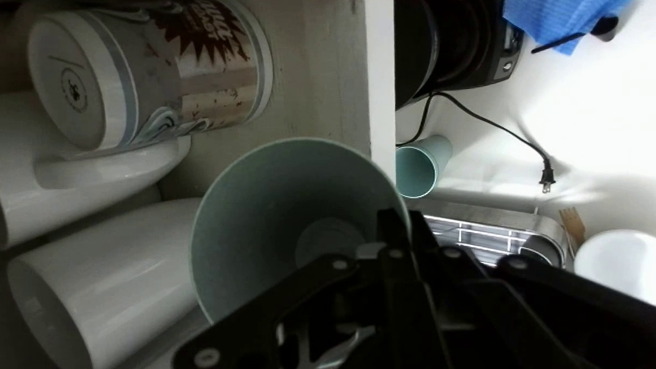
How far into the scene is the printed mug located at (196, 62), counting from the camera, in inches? It's 8.8 inches away.
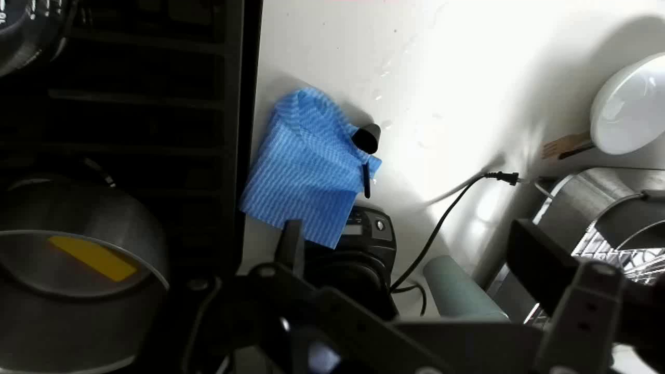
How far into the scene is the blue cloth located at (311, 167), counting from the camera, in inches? It's 17.3 inches away.
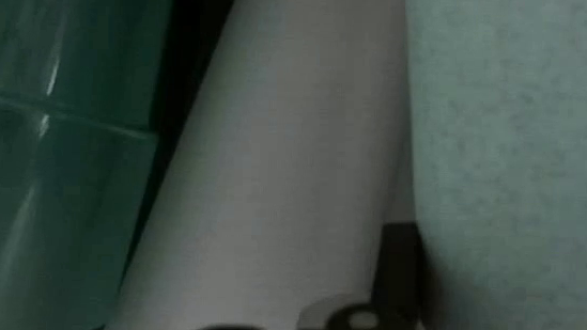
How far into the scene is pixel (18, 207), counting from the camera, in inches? It's 9.2 inches away.
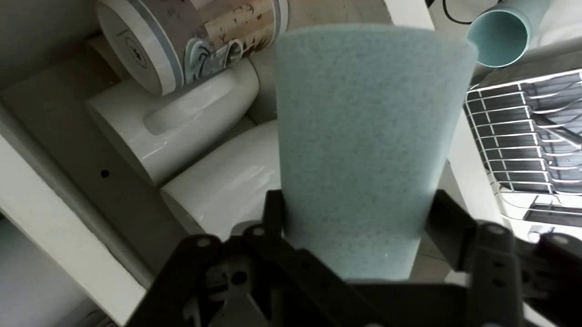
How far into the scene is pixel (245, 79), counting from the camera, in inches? It's 13.1 inches away.
